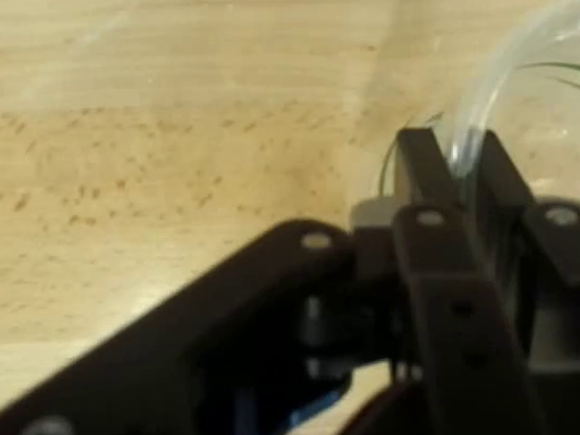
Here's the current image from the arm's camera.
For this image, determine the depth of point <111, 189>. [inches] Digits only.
10.2
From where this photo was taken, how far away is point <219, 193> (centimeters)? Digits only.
26.1
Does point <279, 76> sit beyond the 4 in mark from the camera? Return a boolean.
True
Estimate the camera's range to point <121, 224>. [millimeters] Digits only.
264
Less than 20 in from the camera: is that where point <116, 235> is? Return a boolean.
True
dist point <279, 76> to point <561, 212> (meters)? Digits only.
0.139
